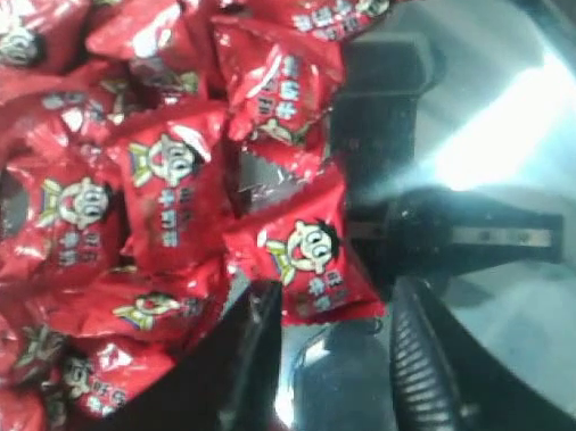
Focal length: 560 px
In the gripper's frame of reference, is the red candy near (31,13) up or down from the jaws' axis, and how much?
6.2 cm up
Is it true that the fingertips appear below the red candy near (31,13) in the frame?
yes
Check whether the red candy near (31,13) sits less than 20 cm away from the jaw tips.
yes
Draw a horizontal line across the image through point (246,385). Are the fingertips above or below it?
above
